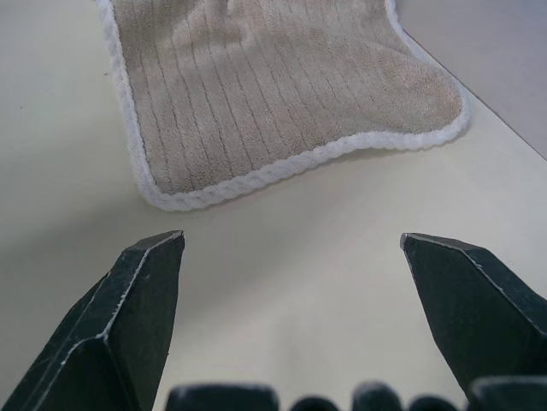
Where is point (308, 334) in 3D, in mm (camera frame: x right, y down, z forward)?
(20, 64, 167)

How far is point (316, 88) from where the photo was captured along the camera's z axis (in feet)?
0.754

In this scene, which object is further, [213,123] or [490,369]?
[213,123]

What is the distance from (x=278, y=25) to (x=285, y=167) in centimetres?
12.2

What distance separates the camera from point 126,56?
0.230 m

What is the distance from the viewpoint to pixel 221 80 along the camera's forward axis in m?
0.227

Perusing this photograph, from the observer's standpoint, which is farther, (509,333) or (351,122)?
(351,122)

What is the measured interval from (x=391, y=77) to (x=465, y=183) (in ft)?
0.300

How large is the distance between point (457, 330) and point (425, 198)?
146 mm

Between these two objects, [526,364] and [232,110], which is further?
[232,110]

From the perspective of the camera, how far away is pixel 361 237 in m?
0.192

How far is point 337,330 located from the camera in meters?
0.168

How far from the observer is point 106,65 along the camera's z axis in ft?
0.748

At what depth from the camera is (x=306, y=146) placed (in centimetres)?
21.1

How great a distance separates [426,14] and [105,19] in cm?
25.4

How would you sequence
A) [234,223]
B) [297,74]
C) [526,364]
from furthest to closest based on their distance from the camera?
[297,74] → [234,223] → [526,364]

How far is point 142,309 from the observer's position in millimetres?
67

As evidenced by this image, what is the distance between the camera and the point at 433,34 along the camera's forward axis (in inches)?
10.60

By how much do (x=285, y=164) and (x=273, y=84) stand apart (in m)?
0.062

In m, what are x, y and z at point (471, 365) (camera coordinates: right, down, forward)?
(0.043, 0.034, 0.071)

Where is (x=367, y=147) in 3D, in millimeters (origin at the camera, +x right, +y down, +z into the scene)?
(63, -37, 216)

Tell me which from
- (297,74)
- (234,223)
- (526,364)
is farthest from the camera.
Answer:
(297,74)

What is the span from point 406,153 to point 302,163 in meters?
0.070
